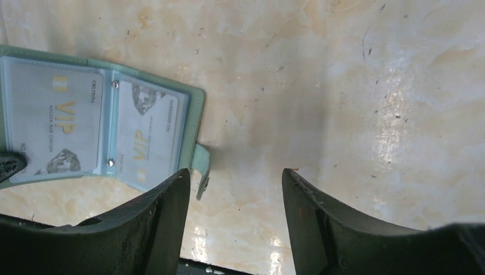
What lateral correction lines the TCP up with the card holder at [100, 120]? In inches, please. A rough figure will do. Answer: 5 in left
Tool tip moves 2 in along its heading. Still short of the card holder afterwards? (Y/N) Answer: Y
